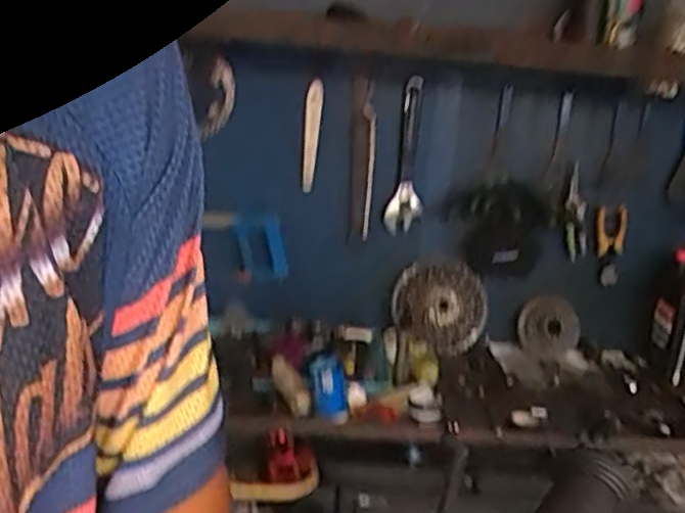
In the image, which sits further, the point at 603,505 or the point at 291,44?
the point at 291,44

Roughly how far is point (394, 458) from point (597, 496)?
96.0 centimetres

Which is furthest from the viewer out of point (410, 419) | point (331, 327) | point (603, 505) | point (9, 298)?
point (331, 327)

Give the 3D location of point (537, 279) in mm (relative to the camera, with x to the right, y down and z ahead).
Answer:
(409, 48, 1531)

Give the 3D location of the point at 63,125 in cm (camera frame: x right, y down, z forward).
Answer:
(-10.6, -5.0, 27.7)

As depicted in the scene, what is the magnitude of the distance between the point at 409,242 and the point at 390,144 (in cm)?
20.2

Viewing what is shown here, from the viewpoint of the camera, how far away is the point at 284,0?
1394mm

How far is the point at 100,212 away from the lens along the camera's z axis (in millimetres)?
290

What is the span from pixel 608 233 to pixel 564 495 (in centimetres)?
123.9

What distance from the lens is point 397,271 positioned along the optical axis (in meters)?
1.507

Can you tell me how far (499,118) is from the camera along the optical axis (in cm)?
140.0

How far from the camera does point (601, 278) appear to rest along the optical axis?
5.052 feet

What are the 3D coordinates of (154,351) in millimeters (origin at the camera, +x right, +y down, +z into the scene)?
(-93, 47, 361)

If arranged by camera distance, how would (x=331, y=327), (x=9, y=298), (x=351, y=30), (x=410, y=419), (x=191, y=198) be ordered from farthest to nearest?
1. (x=331, y=327)
2. (x=351, y=30)
3. (x=410, y=419)
4. (x=191, y=198)
5. (x=9, y=298)

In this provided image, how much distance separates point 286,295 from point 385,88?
1.447ft

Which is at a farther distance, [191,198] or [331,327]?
[331,327]

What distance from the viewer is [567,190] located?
4.814 feet

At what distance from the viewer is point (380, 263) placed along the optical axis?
1473 mm

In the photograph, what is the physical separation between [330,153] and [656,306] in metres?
0.739

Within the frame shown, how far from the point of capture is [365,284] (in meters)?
1.481

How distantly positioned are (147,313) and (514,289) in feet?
4.190

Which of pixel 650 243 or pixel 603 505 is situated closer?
pixel 603 505

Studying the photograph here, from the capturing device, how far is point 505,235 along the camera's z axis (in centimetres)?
144.6
